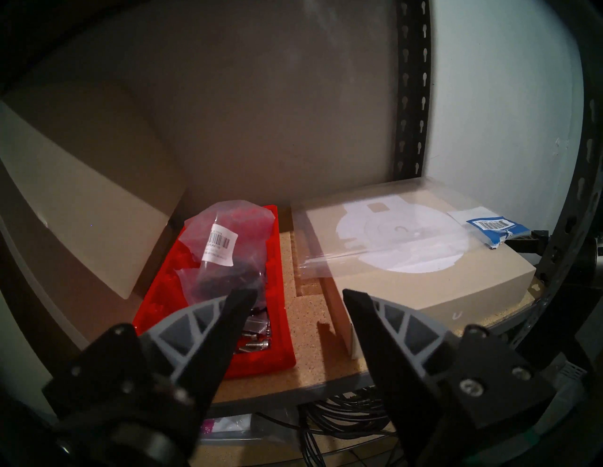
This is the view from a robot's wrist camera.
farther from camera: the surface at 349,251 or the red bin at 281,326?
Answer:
surface at 349,251
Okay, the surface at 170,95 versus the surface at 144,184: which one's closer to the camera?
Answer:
surface at 144,184
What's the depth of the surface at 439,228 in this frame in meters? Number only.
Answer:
0.232
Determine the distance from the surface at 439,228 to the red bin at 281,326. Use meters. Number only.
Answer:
0.194
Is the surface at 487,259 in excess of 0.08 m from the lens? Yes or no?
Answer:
Yes.
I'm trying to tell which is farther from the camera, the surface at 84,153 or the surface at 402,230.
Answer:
surface at 402,230
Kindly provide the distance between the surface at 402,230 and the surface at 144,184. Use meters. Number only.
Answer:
0.279
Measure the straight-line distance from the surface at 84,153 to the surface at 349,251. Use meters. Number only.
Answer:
0.249
